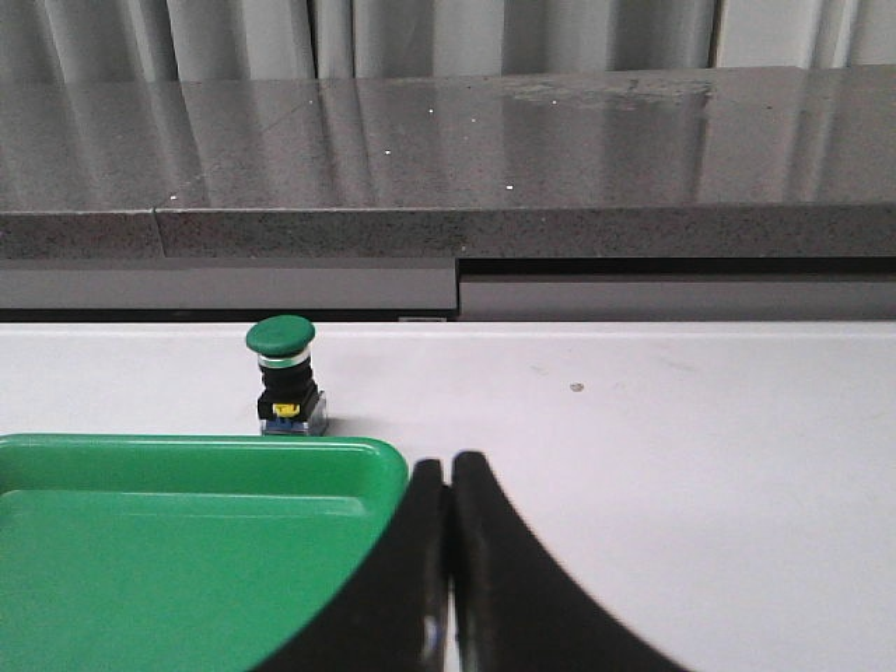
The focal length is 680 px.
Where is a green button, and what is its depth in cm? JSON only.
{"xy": [284, 335], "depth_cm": 38.6}
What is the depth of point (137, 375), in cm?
50.0
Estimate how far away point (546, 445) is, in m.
0.408
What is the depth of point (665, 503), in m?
0.364
